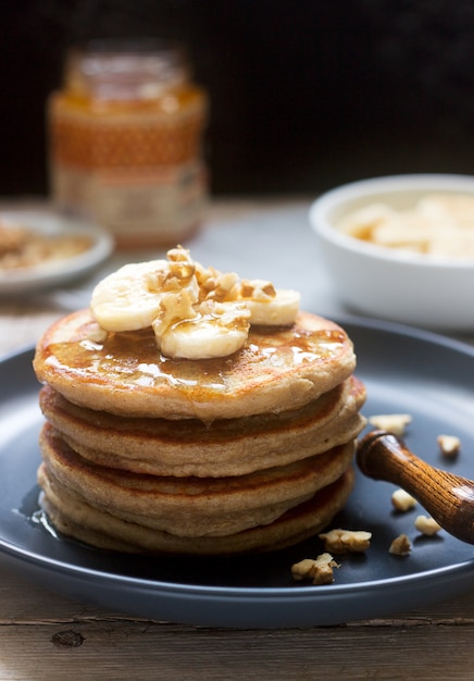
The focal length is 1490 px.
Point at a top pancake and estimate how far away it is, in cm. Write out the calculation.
Position in the image: (192, 382)
Edge pixels: (36, 371), (353, 369)
Size in pixels = √((353 - 36)² + (371 - 369)²) = 317 px
Actual size ≈ 10.1 cm
Distance = focal length × actual size / size in pixels = 1490 × 10.1 / 317 = 47.5 cm
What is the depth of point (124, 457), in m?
0.471
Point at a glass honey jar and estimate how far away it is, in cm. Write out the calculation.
Position in the image: (131, 143)
Edge pixels: (111, 42), (148, 245)
Size in pixels = √((148 - 111)² + (245 - 42)²) = 206 px
Actual size ≈ 11.7 cm
Distance = focal length × actual size / size in pixels = 1490 × 11.7 / 206 = 84.6 cm
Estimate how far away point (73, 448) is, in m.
0.485
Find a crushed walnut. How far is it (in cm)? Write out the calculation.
Position in the image: (346, 541)
Edge pixels: (320, 539), (370, 541)
Size in pixels = √((370 - 320)² + (541 - 539)²) = 50 px
Actual size ≈ 1.6 cm
Distance = focal length × actual size / size in pixels = 1490 × 1.6 / 50 = 47.7 cm
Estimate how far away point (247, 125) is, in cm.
100.8
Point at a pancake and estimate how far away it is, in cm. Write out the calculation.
Position in the image: (209, 438)
Edge pixels: (65, 438), (362, 425)
Size in pixels = √((362 - 65)² + (438 - 425)²) = 297 px
Actual size ≈ 9.4 cm
Distance = focal length × actual size / size in pixels = 1490 × 9.4 / 297 = 47.2 cm
